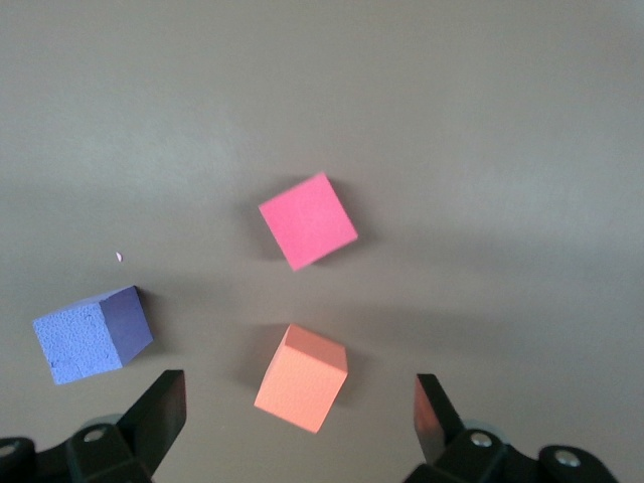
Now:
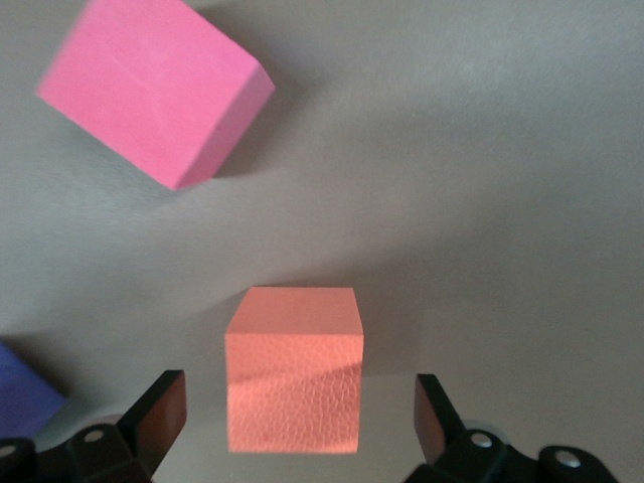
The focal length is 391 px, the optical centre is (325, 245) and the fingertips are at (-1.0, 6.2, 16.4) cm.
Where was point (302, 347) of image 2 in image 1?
[316, 367]
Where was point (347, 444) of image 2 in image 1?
[314, 425]
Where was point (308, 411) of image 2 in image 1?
[303, 401]
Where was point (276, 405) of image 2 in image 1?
[289, 391]
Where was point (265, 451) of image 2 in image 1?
[272, 412]
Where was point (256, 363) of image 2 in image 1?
[290, 365]
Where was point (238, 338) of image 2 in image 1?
[287, 349]
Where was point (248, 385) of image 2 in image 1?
[280, 375]
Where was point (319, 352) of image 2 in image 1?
[323, 373]
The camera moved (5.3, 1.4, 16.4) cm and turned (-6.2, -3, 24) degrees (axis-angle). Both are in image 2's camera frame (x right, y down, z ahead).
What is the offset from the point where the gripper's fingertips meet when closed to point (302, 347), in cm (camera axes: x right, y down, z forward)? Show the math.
Match in image 1: (316, 367)
Lens distortion: small
Without the rotation = (316, 367) rotated by (6.2, 3, -24) degrees = (377, 313)
Parallax in x = 377 - 302 = 75 px
Pixels from centre = 377 - 325 = 52 px
Depth = (focal length * move right - pixels from centre * move ahead) / parallax = (391 * 5.3 - 52 * 16.4) / 75 = (2072.3 - 852.8) / 75 = 1219.5 / 75 = 16.3 cm
Right of the camera = (x - centre x) * depth / focal length = (302 - 325) * 16.3 / 391 = -1.0 cm
Down from the camera = (y - centre y) * depth / focal length = (347 - 245) * 16.3 / 391 = 4.3 cm
From the fingertips = (right, down, depth) - fingertips = (-1.0, 4.3, 16.3) - (-1.0, 6.2, 16.4) = (0.0, -1.9, -0.1) cm
Would the fingertips close on that exact spot? no
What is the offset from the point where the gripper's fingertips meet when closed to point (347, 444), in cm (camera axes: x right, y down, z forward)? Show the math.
Match in image 1: (314, 425)
Lens distortion: small
Without the rotation = (314, 425) rotated by (6.2, 3, -24) degrees = (397, 363)
Parallax in y = 363 - 444 = -81 px
Pixels from centre = 363 - 245 = 118 px
Depth = (focal length * move down - pixels from centre * move ahead) / parallax = (391 * 1.4 - 118 * 16.4) / (-81) = (547.4 - 1935.2) / (-81) = -1387.8 / (-81) = 17.1 cm
Right of the camera = (x - centre x) * depth / focal length = (347 - 325) * 17.1 / 391 = 1.0 cm
Down from the camera = (y - centre y) * depth / focal length = (444 - 245) * 17.1 / 391 = 8.7 cm
From the fingertips = (right, down, depth) - fingertips = (1.0, 8.7, 17.1) - (-1.0, 6.2, 16.4) = (2.0, 2.5, 0.7) cm
Would the fingertips close on that exact spot? no
